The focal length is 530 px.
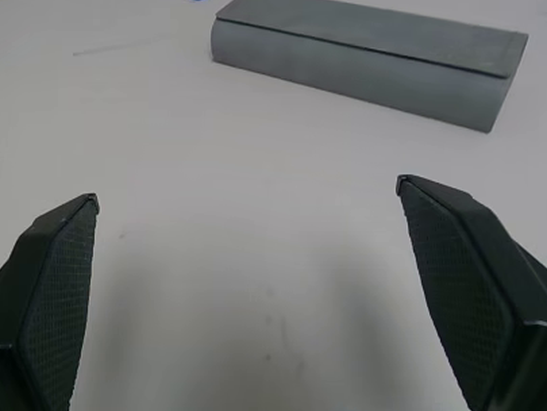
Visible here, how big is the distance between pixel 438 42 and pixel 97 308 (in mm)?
204

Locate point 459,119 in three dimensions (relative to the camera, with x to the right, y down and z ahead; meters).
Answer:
(0.088, -0.041, 0.263)

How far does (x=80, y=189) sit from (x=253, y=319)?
103 mm

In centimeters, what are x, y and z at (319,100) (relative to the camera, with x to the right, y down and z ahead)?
(2.4, -5.6, 28.6)

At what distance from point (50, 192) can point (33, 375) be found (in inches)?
6.51

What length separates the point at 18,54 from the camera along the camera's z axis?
325 millimetres

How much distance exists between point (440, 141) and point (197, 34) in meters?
0.174

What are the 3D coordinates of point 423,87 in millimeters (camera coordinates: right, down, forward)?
(72, -57, 264)

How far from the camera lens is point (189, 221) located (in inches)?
8.65

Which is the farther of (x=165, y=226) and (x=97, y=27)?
(x=97, y=27)

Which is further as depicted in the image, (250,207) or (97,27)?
(97,27)

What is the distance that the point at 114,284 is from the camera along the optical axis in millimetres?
195

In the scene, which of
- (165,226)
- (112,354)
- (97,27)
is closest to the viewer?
(112,354)

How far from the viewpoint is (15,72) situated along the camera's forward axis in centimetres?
30.9

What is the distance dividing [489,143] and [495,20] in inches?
5.27

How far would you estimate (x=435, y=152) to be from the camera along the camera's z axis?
0.833ft

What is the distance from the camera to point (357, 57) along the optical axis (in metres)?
0.276

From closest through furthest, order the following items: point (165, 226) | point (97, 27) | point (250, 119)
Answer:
point (165, 226), point (250, 119), point (97, 27)

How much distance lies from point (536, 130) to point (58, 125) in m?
0.237

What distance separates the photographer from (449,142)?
0.259 meters

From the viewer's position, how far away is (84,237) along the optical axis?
0.384 feet

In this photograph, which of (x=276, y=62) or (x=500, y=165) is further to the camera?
(x=276, y=62)

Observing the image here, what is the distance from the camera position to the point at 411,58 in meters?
0.265
